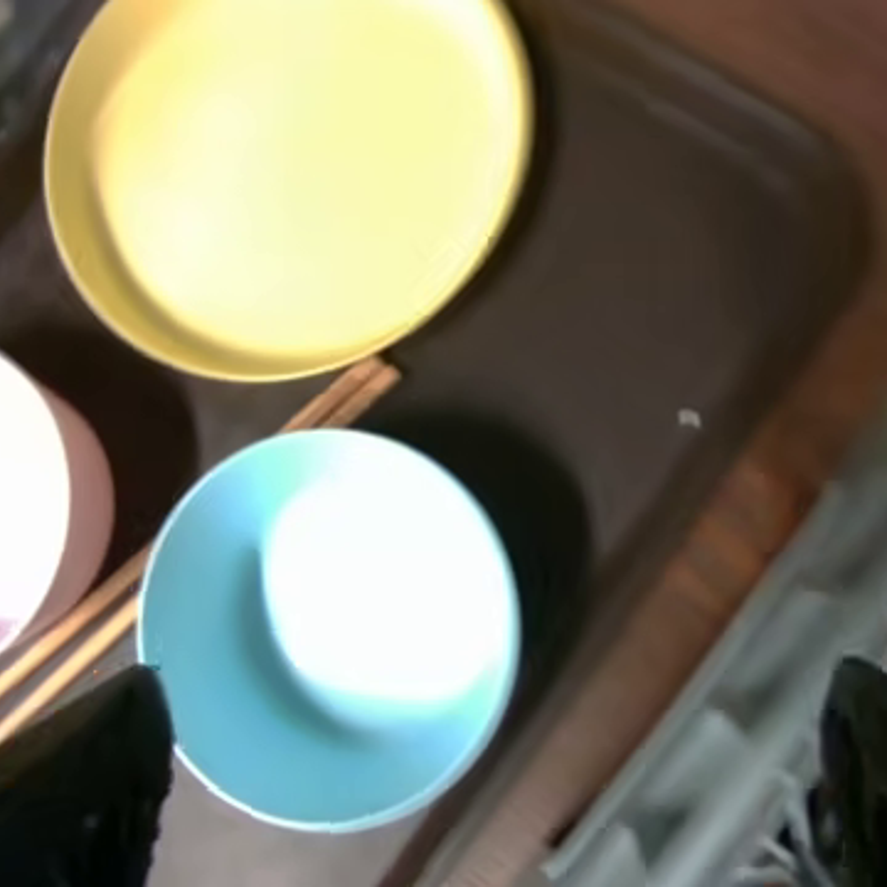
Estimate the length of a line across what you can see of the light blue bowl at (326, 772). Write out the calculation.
Real size ~ 12.1 cm
Edge pixels: (260, 445), (404, 814)
Size in pixels = sqrt((404 - 260)**2 + (814 - 445)**2) = 396 px
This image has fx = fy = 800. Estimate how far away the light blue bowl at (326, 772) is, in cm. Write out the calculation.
Depth = focal length * real size / size in pixels = 800 * 12.1 / 396 = 24.4 cm
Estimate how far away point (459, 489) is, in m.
0.240
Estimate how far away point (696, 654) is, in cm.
26.9
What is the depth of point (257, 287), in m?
0.304
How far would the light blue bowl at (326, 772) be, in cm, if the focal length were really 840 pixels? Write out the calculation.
Depth = focal length * real size / size in pixels = 840 * 12.1 / 396 = 25.7 cm
